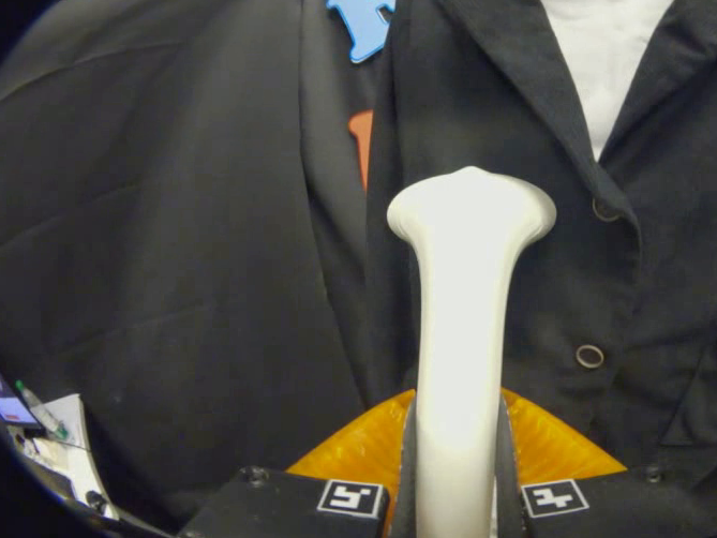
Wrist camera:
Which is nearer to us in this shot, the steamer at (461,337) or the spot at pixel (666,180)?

The steamer at (461,337)

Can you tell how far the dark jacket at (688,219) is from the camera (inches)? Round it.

5 inches

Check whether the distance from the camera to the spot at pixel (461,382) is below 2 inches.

Nope

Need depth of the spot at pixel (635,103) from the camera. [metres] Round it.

0.13 metres

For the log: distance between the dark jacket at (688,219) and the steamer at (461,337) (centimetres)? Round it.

17 centimetres

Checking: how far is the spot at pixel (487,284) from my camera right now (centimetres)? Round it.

13 centimetres

